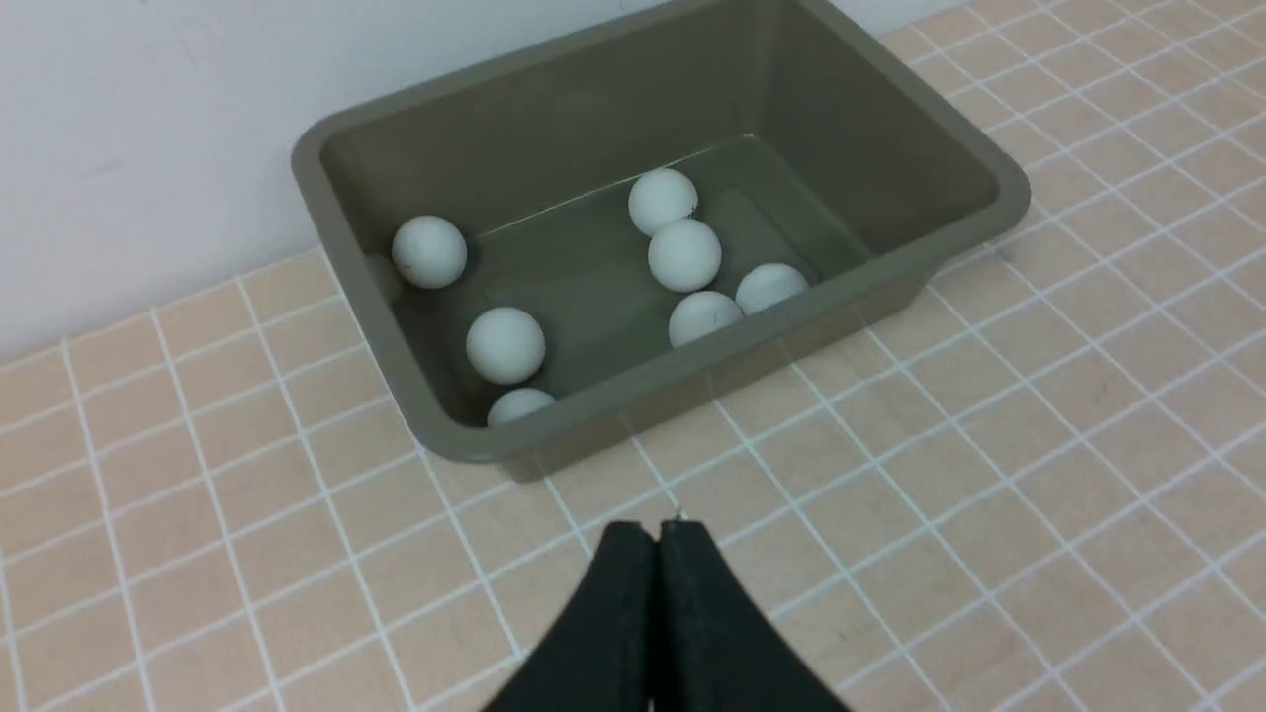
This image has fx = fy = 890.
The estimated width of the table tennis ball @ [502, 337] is 4.0 cm.
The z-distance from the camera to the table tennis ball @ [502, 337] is 44.7 cm.
